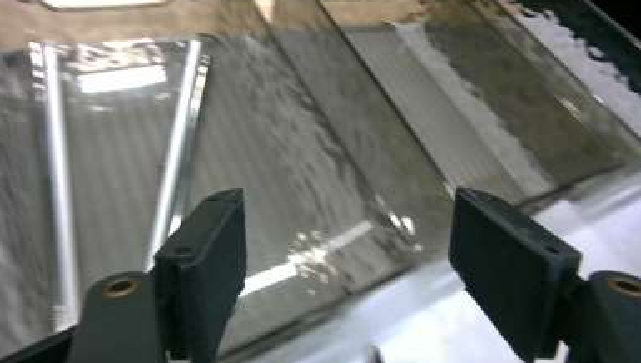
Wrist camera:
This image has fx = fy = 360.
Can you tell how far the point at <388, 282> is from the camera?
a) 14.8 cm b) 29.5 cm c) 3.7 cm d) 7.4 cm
a
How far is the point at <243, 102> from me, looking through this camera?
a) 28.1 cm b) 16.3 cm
a
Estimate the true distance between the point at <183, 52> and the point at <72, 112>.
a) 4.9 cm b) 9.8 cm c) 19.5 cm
b
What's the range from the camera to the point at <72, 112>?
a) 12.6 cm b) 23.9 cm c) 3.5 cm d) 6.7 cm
b
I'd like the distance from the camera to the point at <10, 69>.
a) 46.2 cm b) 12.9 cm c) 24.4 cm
c
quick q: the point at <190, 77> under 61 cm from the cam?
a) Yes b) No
a
